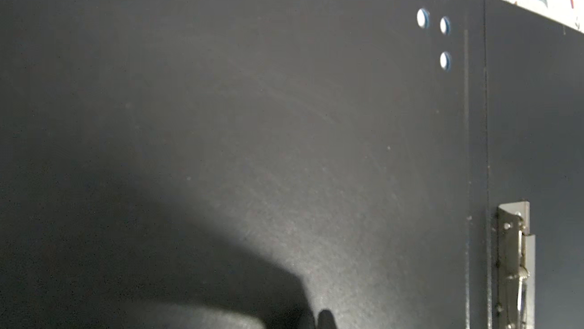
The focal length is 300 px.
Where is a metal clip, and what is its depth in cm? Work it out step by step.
Location: (516, 242)
Edges: (497, 305), (534, 305)
Size in the image = 534 − 497 = 37 px
True size ≈ 1.8 cm
Depth = focal length × true size / size in the image = 300 × 1.8 / 37 = 14.6 cm
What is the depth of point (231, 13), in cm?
8.8
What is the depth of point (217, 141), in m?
0.085
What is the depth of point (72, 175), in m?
0.068
